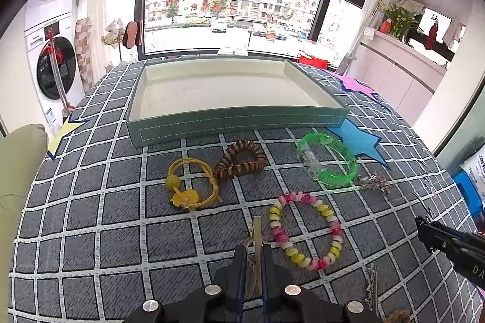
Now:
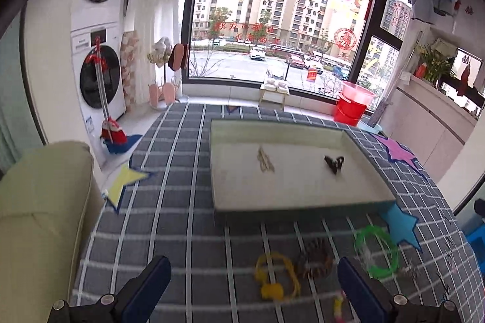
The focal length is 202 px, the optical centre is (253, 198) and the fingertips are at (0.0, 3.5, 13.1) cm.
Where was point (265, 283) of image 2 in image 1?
[178, 190]
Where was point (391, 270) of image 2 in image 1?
[348, 178]
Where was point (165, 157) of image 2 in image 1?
[101, 105]
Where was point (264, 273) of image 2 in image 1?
[177, 180]
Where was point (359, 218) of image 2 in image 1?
[303, 130]
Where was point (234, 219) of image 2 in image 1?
[150, 133]
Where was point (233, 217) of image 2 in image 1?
[149, 133]
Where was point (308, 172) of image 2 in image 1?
[243, 93]
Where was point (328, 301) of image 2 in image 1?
[262, 209]
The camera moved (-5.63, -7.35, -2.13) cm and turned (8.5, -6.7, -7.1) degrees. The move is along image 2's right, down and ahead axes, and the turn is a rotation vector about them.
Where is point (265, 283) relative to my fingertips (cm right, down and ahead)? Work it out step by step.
Same point in image 1: (178, 190)
Lens distortion: too large to triangulate
Depth by eye ≈ 18.8 cm
Right of the camera ≈ 1.2 cm
Down from the camera ≈ 8.4 cm
From the fingertips = (right, down, depth) - fingertips = (1.2, 8.4, 18.8) - (0.0, 3.5, 13.1) = (1.2, 4.9, 5.7) cm
Would closing now pinch that exact spot? no
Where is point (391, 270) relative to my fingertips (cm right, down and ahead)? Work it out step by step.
Same point in image 1: (348, 178)
Lens distortion: too large to triangulate
Depth by eye ≈ 20.6 cm
Right of the camera ≈ 17.9 cm
Down from the camera ≈ 9.3 cm
From the fingertips = (right, down, depth) - fingertips = (17.9, 9.3, 20.6) - (0.0, 3.5, 13.1) = (17.9, 5.8, 7.5) cm
Would closing now pinch that exact spot? no
